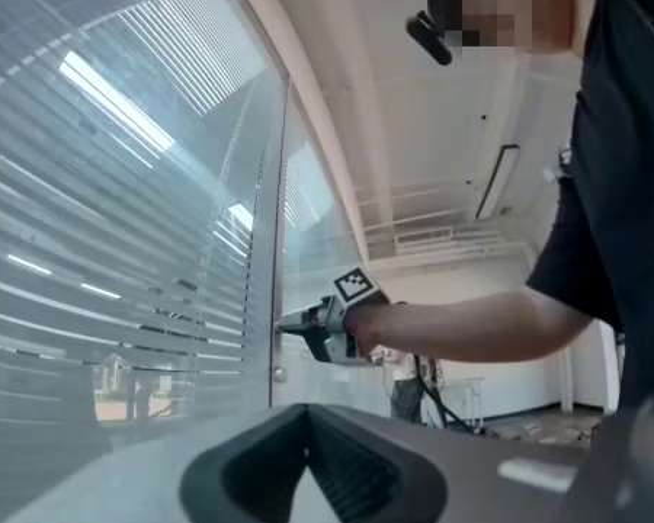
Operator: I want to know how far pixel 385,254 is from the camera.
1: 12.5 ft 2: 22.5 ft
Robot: 1
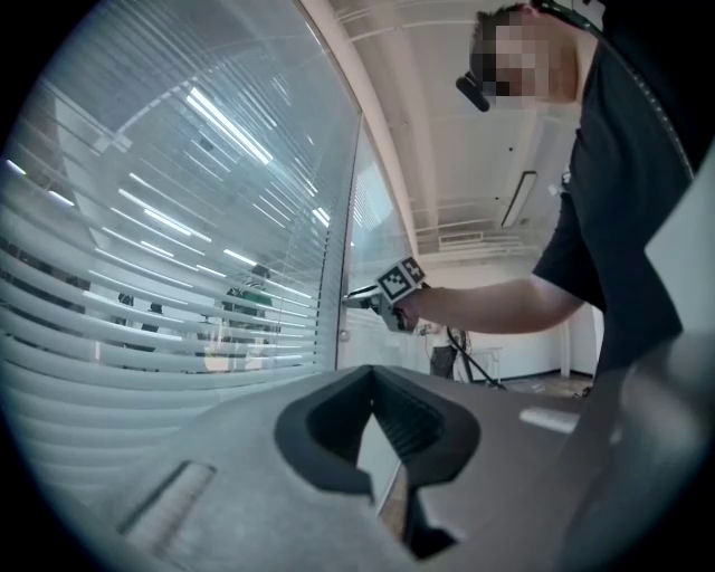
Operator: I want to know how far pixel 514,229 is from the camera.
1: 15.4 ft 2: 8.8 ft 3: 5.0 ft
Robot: 2
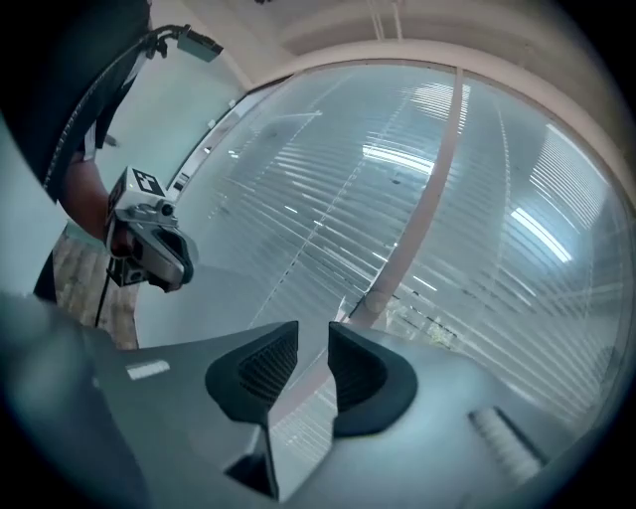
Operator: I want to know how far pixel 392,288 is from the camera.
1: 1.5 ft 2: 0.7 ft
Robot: 2
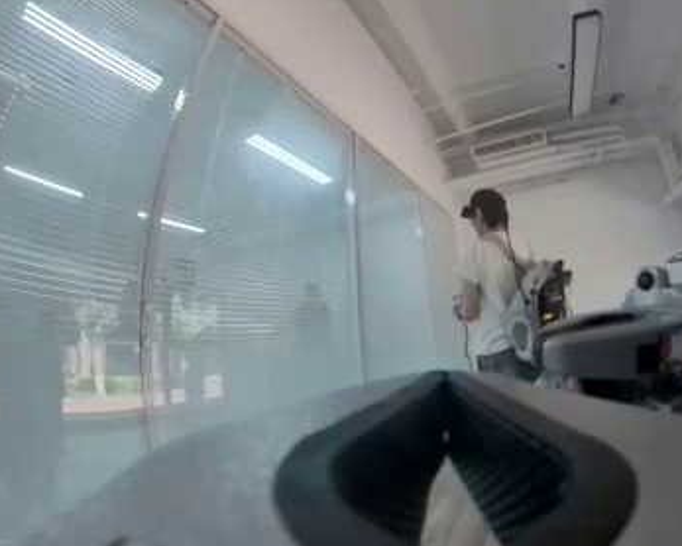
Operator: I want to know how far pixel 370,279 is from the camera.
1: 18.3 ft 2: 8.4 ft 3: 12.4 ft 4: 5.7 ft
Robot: 4
